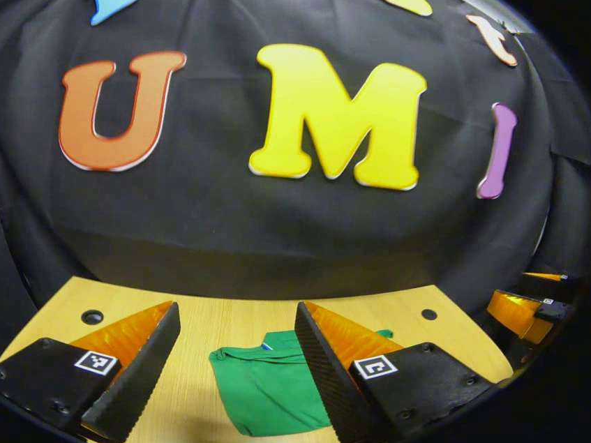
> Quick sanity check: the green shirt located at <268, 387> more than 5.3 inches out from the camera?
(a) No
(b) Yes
(b) Yes
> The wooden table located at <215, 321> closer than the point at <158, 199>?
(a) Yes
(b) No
(b) No
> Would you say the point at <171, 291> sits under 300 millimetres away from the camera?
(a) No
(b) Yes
(a) No
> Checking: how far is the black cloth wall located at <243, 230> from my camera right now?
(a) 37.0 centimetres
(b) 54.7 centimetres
(a) 37.0 centimetres
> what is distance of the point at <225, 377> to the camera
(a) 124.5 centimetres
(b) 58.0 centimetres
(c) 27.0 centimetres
(c) 27.0 centimetres
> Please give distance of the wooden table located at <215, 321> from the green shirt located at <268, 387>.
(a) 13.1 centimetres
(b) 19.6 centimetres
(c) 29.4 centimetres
(b) 19.6 centimetres
